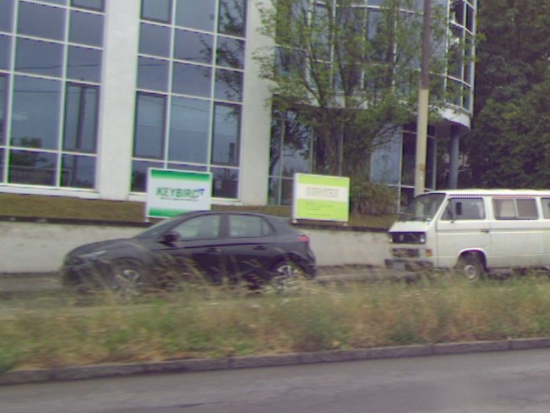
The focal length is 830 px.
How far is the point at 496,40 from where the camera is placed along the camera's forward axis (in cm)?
3085

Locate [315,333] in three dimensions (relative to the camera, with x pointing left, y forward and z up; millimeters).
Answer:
(-454, 9211, -1323)

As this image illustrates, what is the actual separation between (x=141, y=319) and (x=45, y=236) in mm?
9350

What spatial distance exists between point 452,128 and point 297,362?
64.9 ft

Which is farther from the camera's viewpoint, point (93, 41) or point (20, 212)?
point (93, 41)

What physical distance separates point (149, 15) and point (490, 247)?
11292 millimetres

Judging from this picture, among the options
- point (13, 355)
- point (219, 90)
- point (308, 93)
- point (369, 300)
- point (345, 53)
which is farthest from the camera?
point (308, 93)

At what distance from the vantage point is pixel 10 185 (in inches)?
846

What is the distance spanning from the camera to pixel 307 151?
26267 mm

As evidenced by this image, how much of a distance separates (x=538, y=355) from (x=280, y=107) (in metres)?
14.6

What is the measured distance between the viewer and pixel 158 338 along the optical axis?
9.00 metres

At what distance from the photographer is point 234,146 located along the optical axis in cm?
2356

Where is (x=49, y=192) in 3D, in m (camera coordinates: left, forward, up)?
(4.98, 20.90, 0.30)

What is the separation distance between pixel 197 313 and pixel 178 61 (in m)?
14.5

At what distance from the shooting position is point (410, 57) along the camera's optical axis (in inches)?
862

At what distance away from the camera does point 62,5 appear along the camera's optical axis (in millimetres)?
22121

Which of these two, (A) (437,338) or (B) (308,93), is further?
(B) (308,93)

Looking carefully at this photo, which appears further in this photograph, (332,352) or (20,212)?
(20,212)

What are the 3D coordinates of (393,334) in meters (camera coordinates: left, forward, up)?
(-1.33, 9.42, -1.40)

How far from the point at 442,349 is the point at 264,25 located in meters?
13.0

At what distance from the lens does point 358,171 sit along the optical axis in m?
22.3

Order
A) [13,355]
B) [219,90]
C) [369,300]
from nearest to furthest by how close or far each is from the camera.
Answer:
[13,355] → [369,300] → [219,90]

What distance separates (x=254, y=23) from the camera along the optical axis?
23682mm
